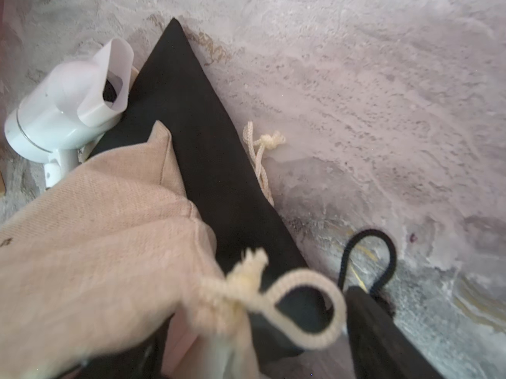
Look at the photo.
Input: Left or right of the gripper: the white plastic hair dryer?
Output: left
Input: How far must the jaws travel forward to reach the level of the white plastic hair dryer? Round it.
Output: 0.15 m
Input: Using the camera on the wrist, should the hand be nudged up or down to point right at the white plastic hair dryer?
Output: up
